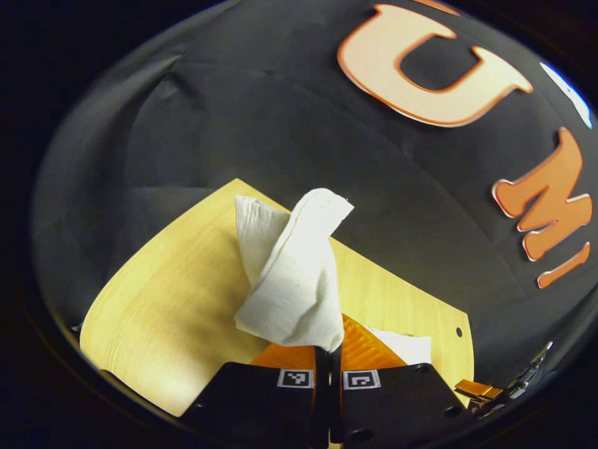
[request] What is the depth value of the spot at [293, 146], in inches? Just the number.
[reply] 13.9
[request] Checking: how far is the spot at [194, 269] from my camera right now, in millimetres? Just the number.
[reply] 335
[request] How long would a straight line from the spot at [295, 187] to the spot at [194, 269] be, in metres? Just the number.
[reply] 0.284
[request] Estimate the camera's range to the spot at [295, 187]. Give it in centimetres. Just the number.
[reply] 42.8
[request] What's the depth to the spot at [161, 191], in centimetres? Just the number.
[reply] 44.8
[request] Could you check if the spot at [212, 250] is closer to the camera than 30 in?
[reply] yes
